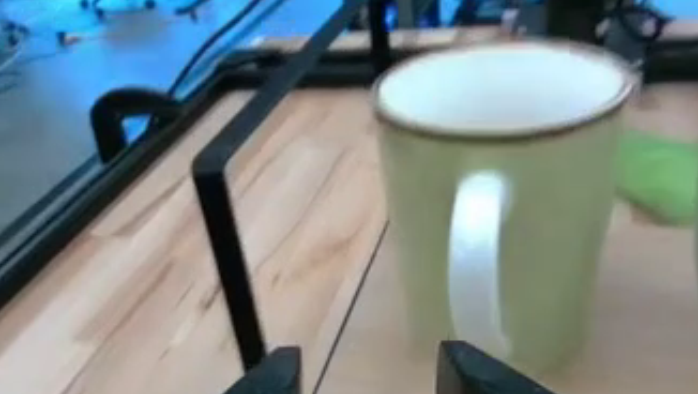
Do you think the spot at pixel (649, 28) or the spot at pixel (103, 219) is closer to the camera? The spot at pixel (103, 219).
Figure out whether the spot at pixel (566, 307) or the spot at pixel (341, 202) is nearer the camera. The spot at pixel (566, 307).
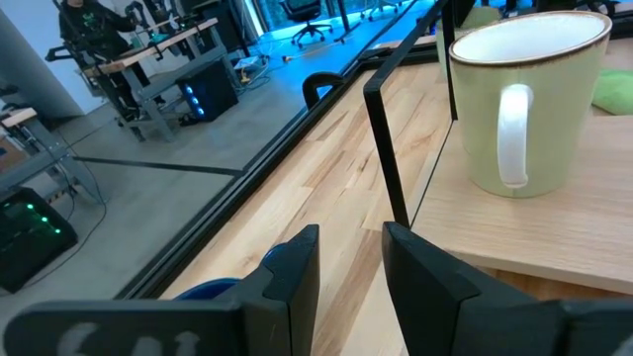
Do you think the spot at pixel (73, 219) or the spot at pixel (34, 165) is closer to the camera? The spot at pixel (34, 165).
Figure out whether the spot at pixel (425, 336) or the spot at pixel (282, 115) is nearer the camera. The spot at pixel (425, 336).
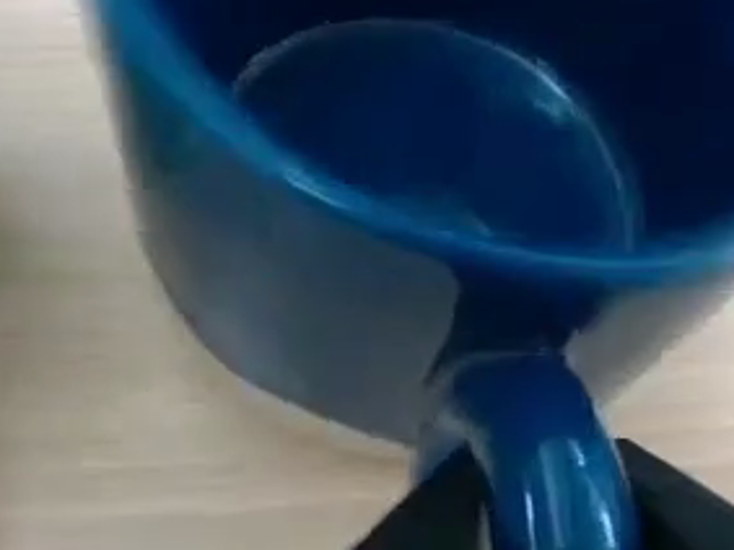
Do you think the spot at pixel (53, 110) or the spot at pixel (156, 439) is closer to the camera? The spot at pixel (156, 439).
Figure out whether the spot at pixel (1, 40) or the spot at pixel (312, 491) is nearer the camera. The spot at pixel (312, 491).
